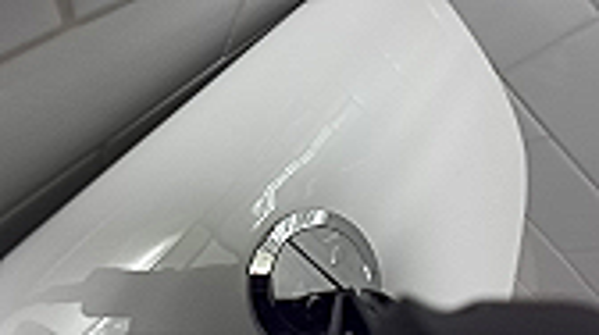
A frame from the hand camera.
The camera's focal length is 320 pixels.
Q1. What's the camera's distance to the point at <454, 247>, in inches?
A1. 6.7 in.

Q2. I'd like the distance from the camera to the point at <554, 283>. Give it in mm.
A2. 407 mm.

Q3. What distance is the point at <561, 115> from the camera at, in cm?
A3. 28.4 cm.

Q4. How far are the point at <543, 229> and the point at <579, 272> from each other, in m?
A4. 0.072 m.

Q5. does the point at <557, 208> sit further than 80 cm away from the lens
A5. No.

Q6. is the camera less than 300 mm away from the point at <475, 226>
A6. Yes.

